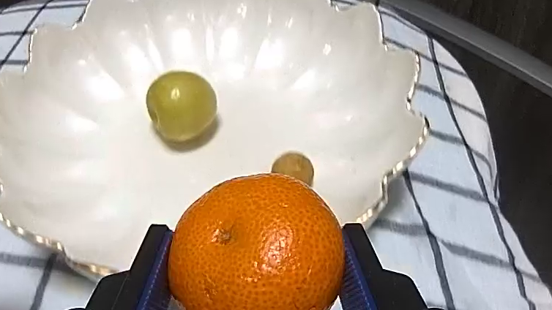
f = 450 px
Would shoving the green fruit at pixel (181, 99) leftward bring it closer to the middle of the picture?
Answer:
No.
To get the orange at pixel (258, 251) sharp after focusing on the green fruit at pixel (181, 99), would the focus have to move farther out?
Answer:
No.
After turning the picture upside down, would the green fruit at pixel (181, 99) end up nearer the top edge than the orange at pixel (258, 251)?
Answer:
No.
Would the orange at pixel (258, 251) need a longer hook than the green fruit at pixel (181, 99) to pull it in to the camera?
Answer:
No.
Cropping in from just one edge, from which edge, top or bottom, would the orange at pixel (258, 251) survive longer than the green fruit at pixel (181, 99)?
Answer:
Top.
